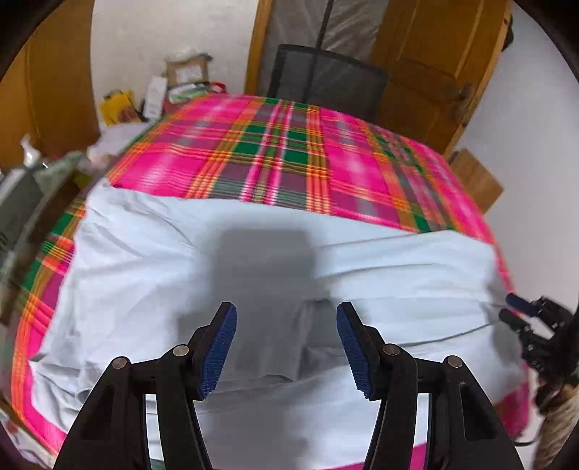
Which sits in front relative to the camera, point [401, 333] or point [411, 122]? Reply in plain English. Point [401, 333].
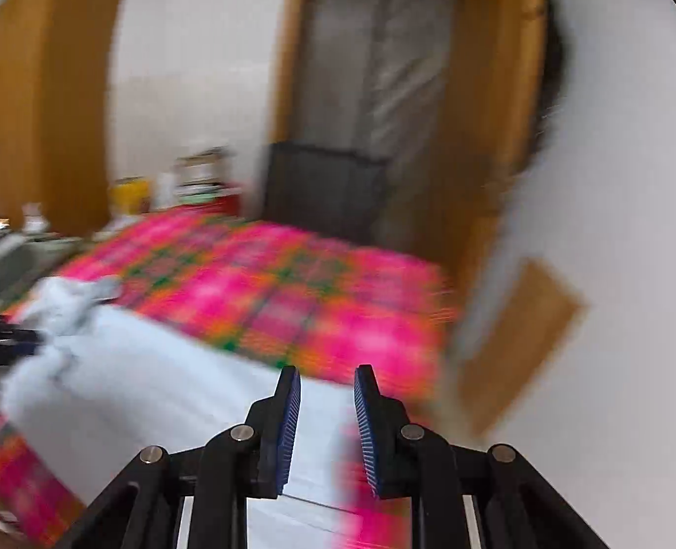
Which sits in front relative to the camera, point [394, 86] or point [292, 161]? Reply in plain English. Point [292, 161].
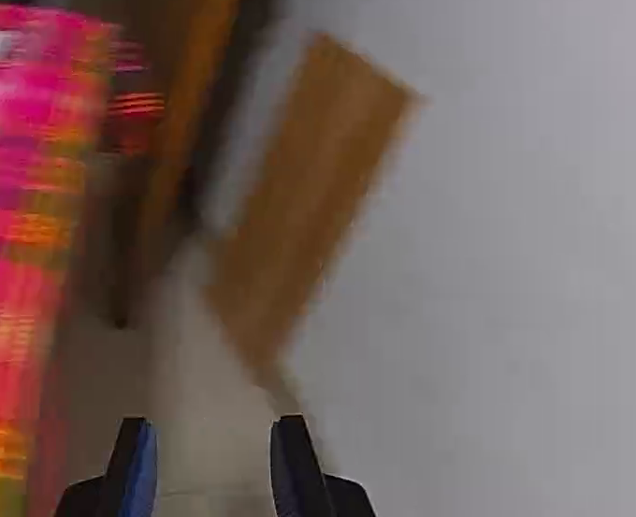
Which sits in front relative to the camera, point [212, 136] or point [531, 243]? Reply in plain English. Point [531, 243].
